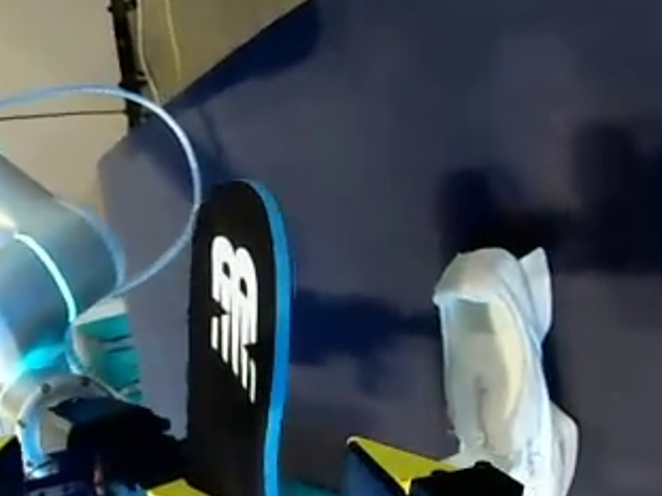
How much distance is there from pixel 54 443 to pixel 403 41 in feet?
1.548

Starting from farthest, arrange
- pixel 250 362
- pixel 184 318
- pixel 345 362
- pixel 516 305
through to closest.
pixel 184 318
pixel 345 362
pixel 516 305
pixel 250 362

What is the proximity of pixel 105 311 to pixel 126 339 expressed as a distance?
161 millimetres

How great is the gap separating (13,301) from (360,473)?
12.82 inches

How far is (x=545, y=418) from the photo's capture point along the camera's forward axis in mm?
321

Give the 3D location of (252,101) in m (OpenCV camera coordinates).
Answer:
(-0.099, -0.201, 0.587)

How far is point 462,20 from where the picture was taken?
1.270 feet

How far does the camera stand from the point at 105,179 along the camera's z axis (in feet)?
3.057

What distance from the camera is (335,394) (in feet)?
1.867

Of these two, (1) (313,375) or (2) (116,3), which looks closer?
(1) (313,375)

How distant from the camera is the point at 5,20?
160.0 centimetres

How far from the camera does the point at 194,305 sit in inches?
7.06

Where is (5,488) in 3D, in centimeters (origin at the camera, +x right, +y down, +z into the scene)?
(-7.0, 5.6, 7.1)

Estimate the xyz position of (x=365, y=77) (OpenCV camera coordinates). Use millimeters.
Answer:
(46, -183, 471)

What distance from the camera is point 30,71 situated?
5.719ft

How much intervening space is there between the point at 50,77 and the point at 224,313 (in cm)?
231.2

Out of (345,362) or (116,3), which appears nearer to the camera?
(345,362)

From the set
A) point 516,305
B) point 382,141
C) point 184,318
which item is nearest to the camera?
point 516,305

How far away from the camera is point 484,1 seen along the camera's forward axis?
1.207 feet

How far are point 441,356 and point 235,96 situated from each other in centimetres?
43.4

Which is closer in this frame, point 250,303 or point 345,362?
point 250,303

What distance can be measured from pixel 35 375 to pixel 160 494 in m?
0.210

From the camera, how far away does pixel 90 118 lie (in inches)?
79.68
